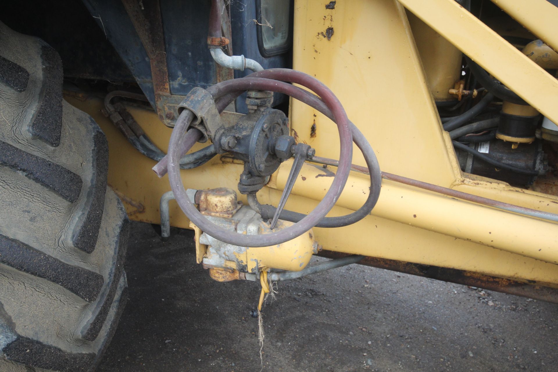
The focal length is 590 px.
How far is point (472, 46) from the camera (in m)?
0.94
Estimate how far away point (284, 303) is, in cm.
163.0
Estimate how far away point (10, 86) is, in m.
0.96
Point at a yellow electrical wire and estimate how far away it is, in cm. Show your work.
Location: (263, 288)
Edges: (260, 310), (264, 270)
Apparent size = √((264 − 260)² + (310 − 270)²) = 40 px
Physical size ≈ 8.1 cm
Depth = focal length × physical size ÷ apparent size = 590 × 8.1 ÷ 40 = 119.5 cm
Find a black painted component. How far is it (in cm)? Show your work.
Location: (254, 145)
Edges: (242, 193), (264, 107)
Apparent size = √((264 − 242)² + (193 − 107)²) = 89 px
Physical size ≈ 14.4 cm
Depth = focal length × physical size ÷ apparent size = 590 × 14.4 ÷ 89 = 95.5 cm
